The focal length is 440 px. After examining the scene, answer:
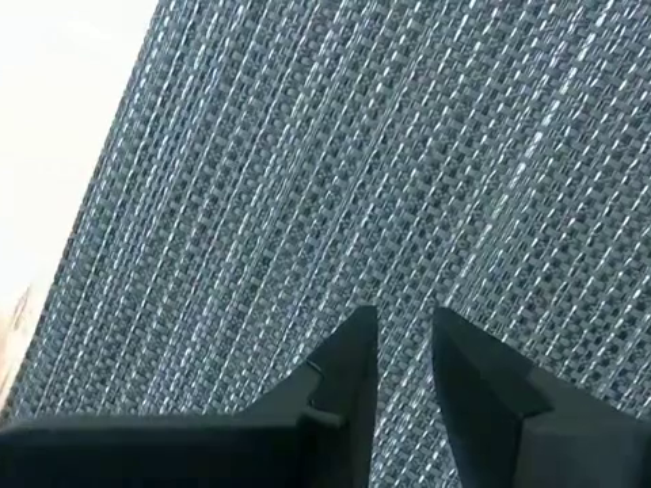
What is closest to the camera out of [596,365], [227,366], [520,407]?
[520,407]

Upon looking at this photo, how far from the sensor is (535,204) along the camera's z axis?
0.442 ft

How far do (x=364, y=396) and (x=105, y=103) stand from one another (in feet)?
0.47

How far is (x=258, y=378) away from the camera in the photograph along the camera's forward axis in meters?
0.16

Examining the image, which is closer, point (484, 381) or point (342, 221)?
point (484, 381)

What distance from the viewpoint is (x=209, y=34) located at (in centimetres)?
14.8

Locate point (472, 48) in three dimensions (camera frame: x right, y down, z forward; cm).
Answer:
(4.6, -6.1, 13.3)

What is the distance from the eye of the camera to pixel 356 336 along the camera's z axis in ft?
0.28

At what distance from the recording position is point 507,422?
0.189ft

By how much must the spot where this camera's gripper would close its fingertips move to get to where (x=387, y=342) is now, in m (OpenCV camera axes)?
(0.001, 0.014, 0.041)

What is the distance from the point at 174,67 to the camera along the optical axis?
15.2 cm

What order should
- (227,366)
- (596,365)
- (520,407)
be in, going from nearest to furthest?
(520,407), (596,365), (227,366)

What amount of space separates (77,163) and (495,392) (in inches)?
6.27

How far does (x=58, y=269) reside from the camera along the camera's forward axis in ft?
0.56

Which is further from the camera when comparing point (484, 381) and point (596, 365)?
point (596, 365)

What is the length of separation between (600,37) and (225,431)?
15.0 centimetres

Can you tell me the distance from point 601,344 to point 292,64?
0.14m

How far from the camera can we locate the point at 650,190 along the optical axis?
0.13 meters

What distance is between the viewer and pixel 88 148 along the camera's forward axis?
6.37 inches

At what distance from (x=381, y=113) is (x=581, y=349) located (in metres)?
0.10

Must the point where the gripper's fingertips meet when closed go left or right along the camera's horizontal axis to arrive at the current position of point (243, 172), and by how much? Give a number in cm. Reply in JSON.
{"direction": "left", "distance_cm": 4.7}

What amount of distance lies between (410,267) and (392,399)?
47mm

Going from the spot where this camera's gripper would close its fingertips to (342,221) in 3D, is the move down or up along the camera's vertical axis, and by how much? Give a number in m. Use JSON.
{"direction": "up", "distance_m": 0.028}

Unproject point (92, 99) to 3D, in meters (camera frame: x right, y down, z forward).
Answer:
(-0.080, -0.050, 0.159)

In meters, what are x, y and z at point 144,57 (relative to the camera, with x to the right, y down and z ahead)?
(-0.060, -0.063, 0.153)

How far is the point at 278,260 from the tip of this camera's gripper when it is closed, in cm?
5.9
